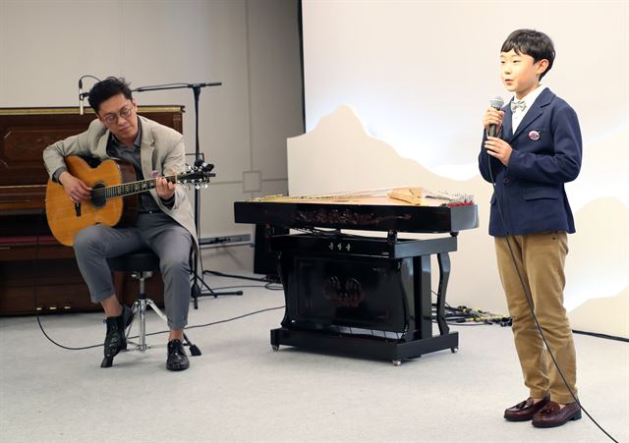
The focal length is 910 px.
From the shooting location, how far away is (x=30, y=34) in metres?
6.52

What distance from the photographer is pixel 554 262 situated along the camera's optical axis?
112 inches

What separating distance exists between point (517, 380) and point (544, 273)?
0.91 meters

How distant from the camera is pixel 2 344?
4.62 meters

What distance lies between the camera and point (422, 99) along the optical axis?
539cm

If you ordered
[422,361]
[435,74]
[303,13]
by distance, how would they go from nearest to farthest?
1. [422,361]
2. [435,74]
3. [303,13]

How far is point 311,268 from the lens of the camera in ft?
13.7

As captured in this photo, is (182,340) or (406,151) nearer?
(182,340)

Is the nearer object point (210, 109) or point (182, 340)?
point (182, 340)

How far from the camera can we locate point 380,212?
3.75 m

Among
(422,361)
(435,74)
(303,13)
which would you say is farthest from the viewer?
(303,13)

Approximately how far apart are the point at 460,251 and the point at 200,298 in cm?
175

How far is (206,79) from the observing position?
718 centimetres

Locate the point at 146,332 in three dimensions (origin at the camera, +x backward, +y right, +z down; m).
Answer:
(-4.75, -0.88, 0.58)

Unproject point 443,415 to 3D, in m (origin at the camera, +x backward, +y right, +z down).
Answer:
(-3.20, 0.46, 0.68)

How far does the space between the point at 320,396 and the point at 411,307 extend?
26.6 inches

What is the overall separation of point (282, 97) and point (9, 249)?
298 centimetres

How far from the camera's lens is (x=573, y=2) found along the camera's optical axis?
4410 mm

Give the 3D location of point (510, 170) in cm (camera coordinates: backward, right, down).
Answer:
(-283, 61, -16)

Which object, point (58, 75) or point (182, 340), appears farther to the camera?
point (58, 75)

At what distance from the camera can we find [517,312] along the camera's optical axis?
2957 mm

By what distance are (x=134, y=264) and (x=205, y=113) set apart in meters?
3.37

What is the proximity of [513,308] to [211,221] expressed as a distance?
4546 mm
